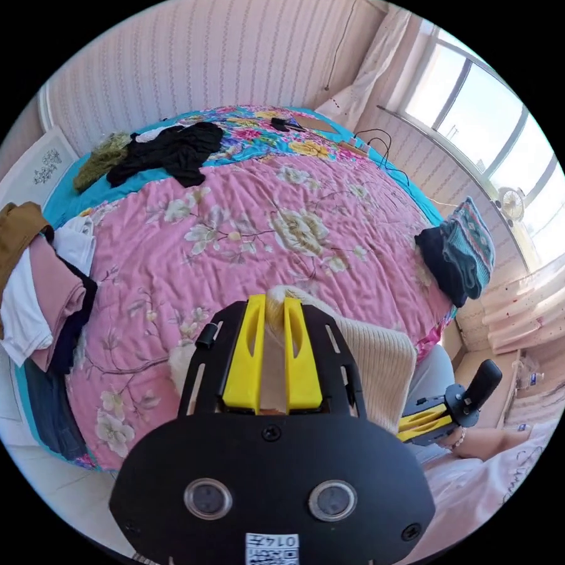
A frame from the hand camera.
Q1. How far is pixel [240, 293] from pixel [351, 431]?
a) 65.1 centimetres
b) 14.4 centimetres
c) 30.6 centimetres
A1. c)

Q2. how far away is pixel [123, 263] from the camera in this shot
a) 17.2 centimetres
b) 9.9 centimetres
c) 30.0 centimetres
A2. c)

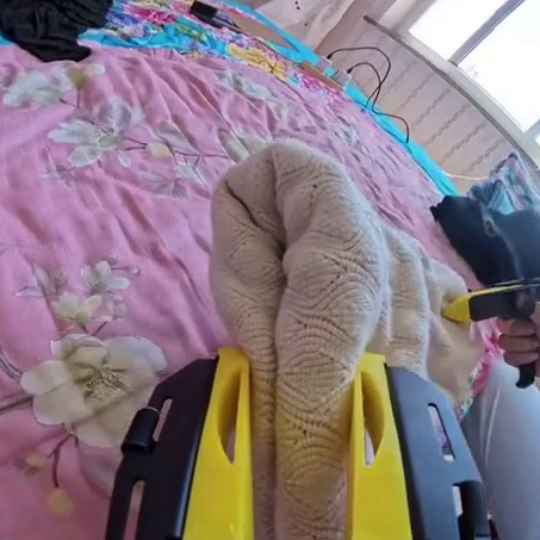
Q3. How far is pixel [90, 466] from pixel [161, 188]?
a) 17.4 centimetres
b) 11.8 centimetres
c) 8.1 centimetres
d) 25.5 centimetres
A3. d)

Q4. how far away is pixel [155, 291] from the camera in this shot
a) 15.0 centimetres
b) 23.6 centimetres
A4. b)

